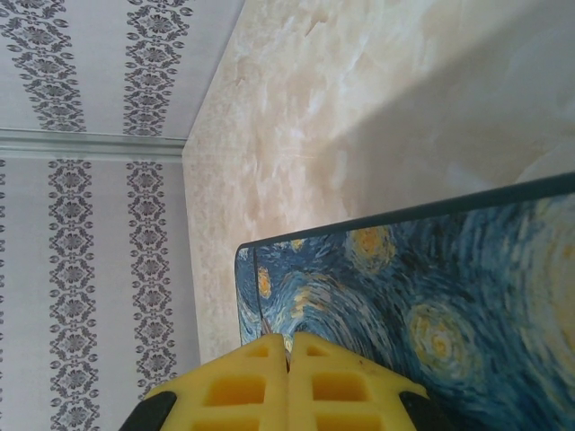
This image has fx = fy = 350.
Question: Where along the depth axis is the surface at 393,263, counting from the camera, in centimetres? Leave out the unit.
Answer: 8.0

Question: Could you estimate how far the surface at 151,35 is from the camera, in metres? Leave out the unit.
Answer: 0.444

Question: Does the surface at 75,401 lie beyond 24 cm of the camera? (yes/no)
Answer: Yes.

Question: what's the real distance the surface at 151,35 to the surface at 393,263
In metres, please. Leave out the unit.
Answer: 0.480

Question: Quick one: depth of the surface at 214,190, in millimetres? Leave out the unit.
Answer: 493

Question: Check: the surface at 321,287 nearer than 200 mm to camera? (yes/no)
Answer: Yes.

